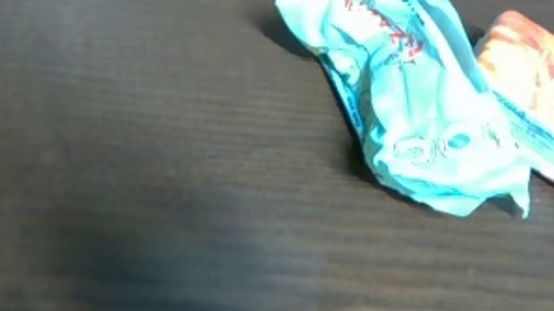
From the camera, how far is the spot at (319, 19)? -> 23.7 centimeters
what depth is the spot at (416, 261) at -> 22.3 centimeters
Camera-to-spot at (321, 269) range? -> 21.0 centimeters
